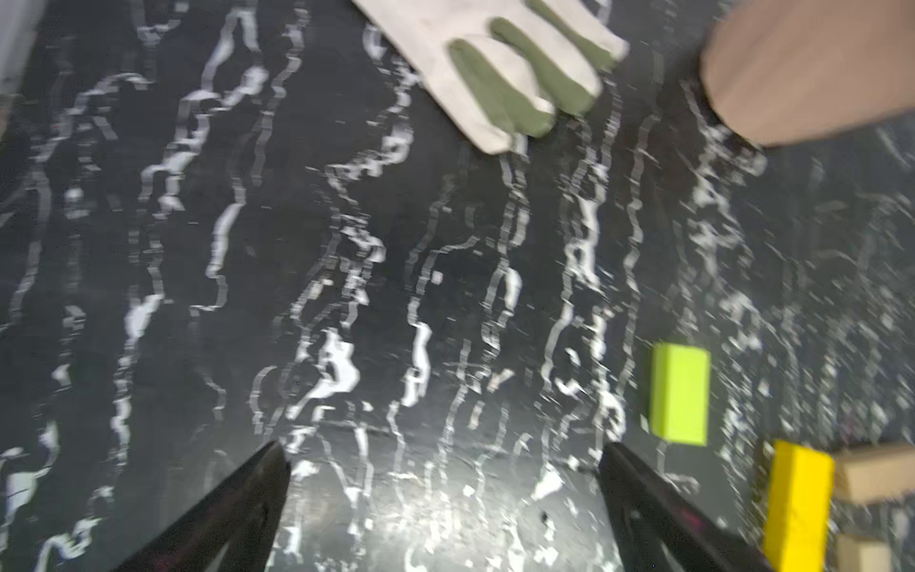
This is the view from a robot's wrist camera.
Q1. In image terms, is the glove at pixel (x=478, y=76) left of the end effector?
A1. No

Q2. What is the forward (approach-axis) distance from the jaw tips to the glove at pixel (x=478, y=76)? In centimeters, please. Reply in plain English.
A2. The axial distance from the jaws to the glove at pixel (x=478, y=76) is 20.8 cm.

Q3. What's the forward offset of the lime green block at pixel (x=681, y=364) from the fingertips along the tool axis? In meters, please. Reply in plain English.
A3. The axial distance from the jaws to the lime green block at pixel (x=681, y=364) is 0.111 m.

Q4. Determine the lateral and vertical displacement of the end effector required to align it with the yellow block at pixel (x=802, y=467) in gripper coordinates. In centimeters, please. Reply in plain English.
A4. In the gripper's own frame, pointing the fingers straight at the yellow block at pixel (x=802, y=467) calls for a shift of 25.0 cm to the right and 12.4 cm down.

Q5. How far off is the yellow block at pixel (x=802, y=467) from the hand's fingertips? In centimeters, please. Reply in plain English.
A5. Distance from the claw tips to the yellow block at pixel (x=802, y=467) is estimated at 29.2 cm.

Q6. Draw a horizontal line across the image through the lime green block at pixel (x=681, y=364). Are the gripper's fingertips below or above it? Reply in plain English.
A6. In the image, the gripper's fingertips are below the lime green block at pixel (x=681, y=364).

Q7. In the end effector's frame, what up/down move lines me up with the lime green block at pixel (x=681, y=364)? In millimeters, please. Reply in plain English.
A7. The gripper's vertical error to the lime green block at pixel (x=681, y=364), expressed in its own frame, is 61 mm down.

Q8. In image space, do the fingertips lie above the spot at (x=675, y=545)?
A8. Yes.

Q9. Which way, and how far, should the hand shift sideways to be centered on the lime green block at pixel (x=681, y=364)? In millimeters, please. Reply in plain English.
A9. Centering the tool tip on the lime green block at pixel (x=681, y=364) calls for a sideways translation of 162 mm to the right.

